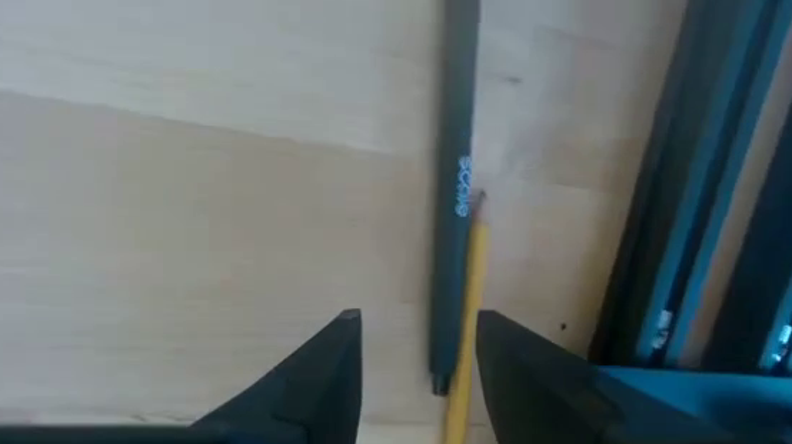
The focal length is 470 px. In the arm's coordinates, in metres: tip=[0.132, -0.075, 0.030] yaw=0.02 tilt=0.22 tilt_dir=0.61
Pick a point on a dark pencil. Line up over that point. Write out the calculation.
Dark pencil: at (446, 257)
Where the gripper would land: (374, 282)
Error right in the picture ~ 0.024 m
Error up in the picture ~ 0.007 m
Picture right, in the arm's axes = (cos(yaw), sin(yaw)) = (cos(0.02), sin(0.02)) = (1.000, 0.020)
Picture up, in the arm's axes = (-sin(yaw), cos(yaw)) = (-0.020, 1.000)
Move = error right * picture right + error up * picture up = 0.024 * (1.000, 0.020) + 0.007 * (-0.020, 1.000) = (0.024, 0.007) m
Target = tip + move = (0.132, -0.075) + (0.024, 0.007) = (0.156, -0.068) m
Distance to move = sqrt(0.024**2 + 0.007**2) = 0.025 m
Lined up to begin with (within 0.02 m)? 0.025 >= 0.02, so no
